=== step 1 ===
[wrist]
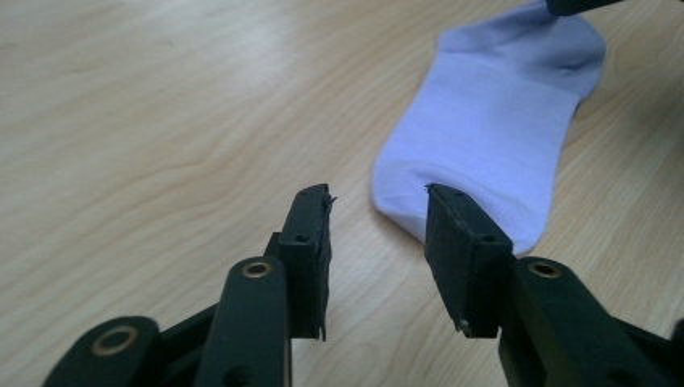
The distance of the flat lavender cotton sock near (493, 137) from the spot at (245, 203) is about 12.9 centimetres.
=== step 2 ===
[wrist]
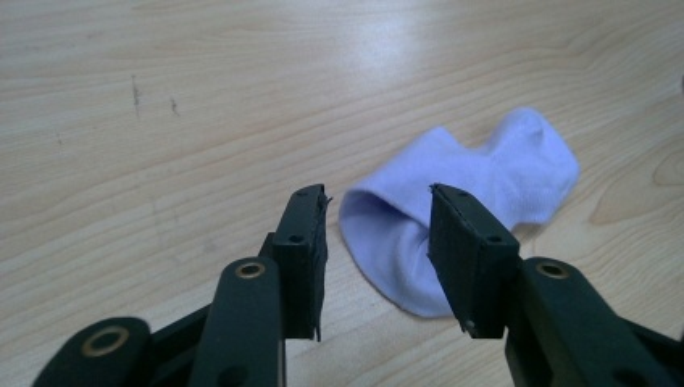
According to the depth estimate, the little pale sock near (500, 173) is 17.1 centimetres from the camera.
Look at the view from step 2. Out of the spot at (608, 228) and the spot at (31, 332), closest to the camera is the spot at (31, 332).
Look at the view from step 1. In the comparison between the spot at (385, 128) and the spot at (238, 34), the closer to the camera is the spot at (385, 128).
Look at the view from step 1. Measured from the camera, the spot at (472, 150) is 17.8 centimetres away.
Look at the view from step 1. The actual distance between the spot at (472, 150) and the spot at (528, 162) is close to 2.9 centimetres.
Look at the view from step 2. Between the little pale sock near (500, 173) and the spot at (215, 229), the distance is 14.3 centimetres.
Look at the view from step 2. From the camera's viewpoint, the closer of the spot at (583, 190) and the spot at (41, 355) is the spot at (41, 355).
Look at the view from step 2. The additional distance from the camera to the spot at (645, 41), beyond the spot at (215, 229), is 11.0 centimetres.
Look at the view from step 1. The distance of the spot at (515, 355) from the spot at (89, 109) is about 22.7 centimetres.
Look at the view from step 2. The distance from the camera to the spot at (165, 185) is 18.5 centimetres.
